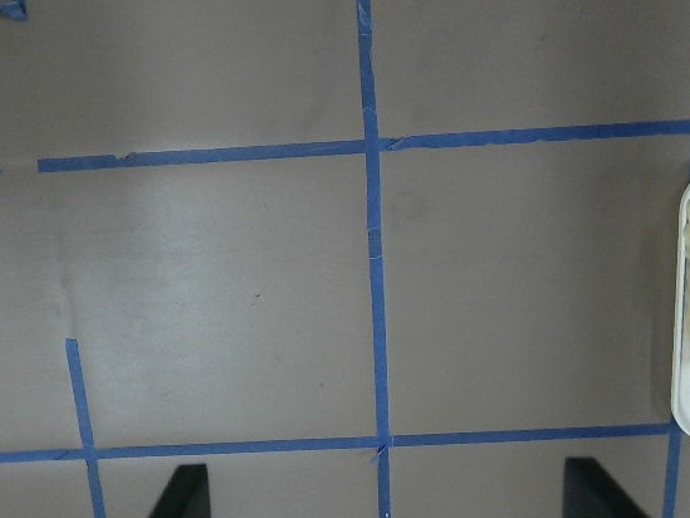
Input: Give me the range from the camera to the spot at 355,501.
Output: 495 millimetres
Input: Give me the range from the camera to the spot at 44,375.
Output: 474 millimetres
Input: Give me the range from the camera to the spot at 660,151.
Output: 428 millimetres
Input: Give me the range from the camera to the spot at 568,439.
Output: 480 millimetres
Input: Give me the range from the camera to the spot at 355,195.
Output: 439 millimetres
